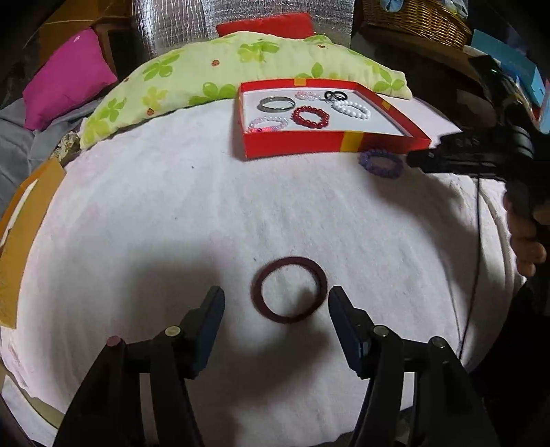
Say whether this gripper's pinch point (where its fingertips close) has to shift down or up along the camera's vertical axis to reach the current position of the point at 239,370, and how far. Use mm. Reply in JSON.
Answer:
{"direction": "down", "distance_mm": 53}

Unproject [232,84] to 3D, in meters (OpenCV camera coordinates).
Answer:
(-0.088, -0.314, 0.349)

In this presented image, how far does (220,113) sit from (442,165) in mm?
347

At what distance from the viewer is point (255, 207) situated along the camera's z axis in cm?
18.8

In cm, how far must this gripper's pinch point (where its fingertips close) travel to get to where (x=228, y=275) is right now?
4.0

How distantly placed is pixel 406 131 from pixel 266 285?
32.9 centimetres

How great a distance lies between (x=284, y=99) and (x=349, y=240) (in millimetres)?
299

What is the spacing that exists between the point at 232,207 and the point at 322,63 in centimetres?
43.0

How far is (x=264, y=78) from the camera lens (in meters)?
0.358

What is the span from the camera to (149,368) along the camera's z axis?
0.060 meters

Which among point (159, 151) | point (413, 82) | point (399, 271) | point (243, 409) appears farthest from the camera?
point (413, 82)

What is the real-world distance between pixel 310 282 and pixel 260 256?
4.3 cm

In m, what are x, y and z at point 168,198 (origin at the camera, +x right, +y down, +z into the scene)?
(-0.111, -0.039, 0.199)

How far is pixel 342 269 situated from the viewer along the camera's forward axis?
0.152 metres

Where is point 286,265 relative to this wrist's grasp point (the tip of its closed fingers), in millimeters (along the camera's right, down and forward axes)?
(9, -13, 25)

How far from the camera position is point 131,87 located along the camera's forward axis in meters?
0.311

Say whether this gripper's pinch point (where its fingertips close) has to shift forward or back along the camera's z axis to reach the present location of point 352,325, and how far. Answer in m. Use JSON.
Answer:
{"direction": "back", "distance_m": 0.051}

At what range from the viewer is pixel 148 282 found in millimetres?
148

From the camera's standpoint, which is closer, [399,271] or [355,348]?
[355,348]

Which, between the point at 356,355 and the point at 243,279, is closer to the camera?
the point at 356,355

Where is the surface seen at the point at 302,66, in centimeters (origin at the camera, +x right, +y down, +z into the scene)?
(6.2, -37.5, 35.4)

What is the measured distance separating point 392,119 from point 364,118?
2.60 inches

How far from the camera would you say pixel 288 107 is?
30.7 cm

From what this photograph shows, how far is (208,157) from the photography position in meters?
0.240

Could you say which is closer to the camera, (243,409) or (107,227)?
(243,409)

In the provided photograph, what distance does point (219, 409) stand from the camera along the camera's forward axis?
0.100 metres

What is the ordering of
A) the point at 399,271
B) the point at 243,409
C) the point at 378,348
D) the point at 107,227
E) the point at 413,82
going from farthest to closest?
the point at 413,82 → the point at 107,227 → the point at 399,271 → the point at 243,409 → the point at 378,348
